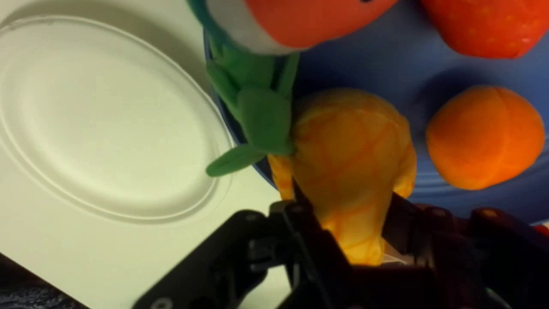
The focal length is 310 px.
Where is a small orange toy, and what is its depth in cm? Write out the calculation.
Position in the image: (484, 137)
Endpoints: (460, 93), (509, 179)
Size in pixels = √((509 - 460)² + (179 - 93)²) = 99 px
Physical size ≈ 5.1 cm
Distance from the camera = focal length · physical size / size in pixels = 310 · 5.1 / 99 = 16.0 cm
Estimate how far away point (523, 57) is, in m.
0.170
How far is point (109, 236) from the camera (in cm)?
32.0
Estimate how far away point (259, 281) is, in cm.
12.2
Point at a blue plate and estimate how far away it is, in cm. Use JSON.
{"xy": [377, 62], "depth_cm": 18.1}
